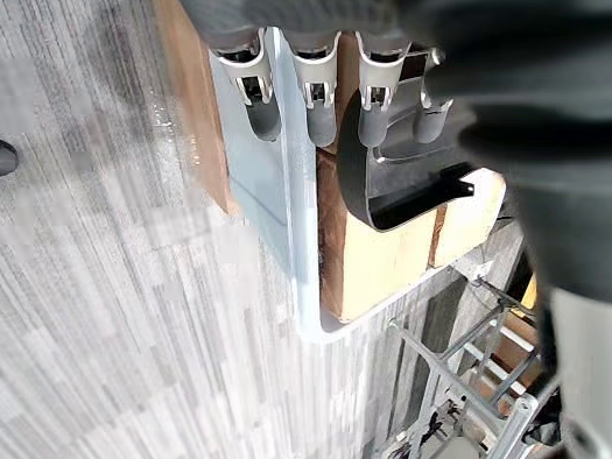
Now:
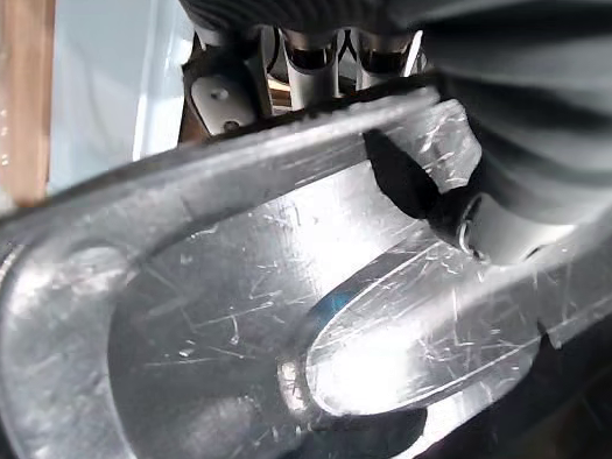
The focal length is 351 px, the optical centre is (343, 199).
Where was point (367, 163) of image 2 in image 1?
moved
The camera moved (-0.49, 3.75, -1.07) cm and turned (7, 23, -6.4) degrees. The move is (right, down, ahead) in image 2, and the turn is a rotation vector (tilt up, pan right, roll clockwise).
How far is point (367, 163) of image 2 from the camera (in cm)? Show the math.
Match in image 1: it moved, so can't triangulate
Estimated depth ≈ 8.9 cm
